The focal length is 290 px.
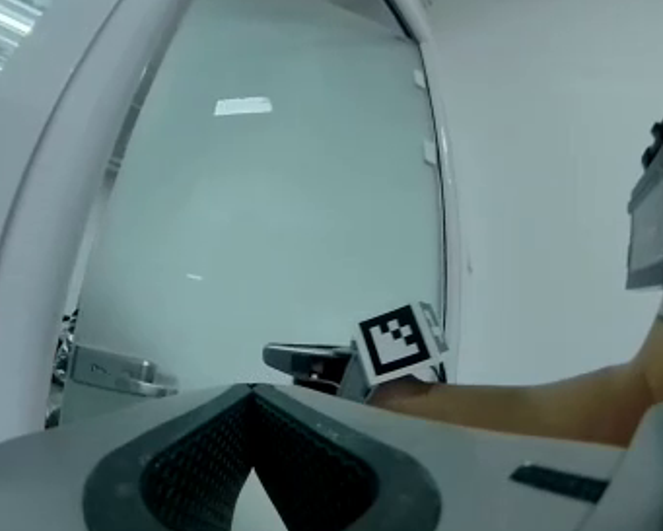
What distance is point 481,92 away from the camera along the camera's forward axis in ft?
3.823

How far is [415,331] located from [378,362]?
4.4cm

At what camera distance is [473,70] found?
3.930 feet

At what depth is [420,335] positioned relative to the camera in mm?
275

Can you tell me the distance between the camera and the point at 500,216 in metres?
1.055

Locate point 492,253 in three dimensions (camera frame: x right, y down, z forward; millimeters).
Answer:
(572, -35, 1043)

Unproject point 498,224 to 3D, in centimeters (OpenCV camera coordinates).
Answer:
(60.7, -13.7, 105.3)

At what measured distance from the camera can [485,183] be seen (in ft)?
3.615

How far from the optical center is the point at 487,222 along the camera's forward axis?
3.523ft

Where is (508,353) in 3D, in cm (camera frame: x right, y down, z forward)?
(59.2, 28.5, 95.3)

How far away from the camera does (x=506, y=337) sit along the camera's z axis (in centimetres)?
96.7

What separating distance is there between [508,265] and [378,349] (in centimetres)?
93.2

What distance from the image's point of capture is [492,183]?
1.087m

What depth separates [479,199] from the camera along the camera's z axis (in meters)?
1.102
